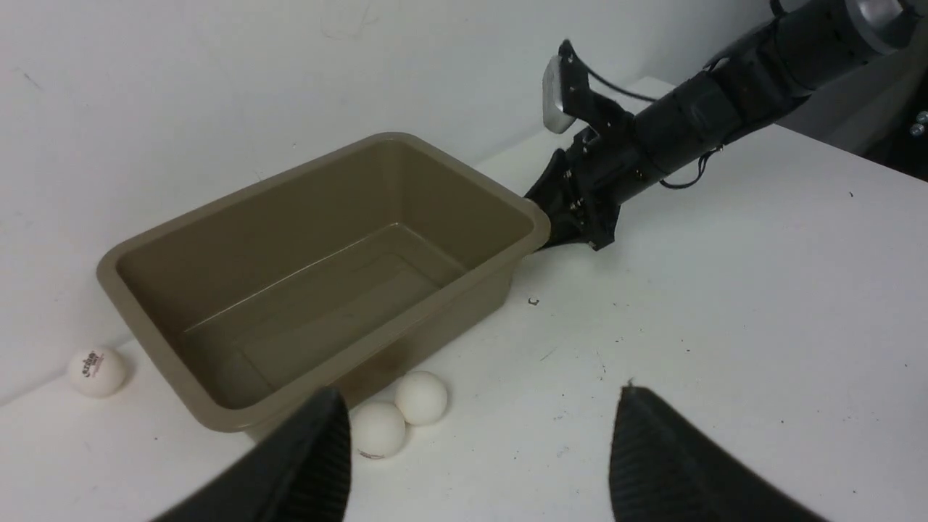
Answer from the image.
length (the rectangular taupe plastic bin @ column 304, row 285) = 31.2 cm.
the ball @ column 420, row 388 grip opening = 3.9 cm.
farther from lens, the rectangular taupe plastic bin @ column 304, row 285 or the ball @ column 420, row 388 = The rectangular taupe plastic bin.
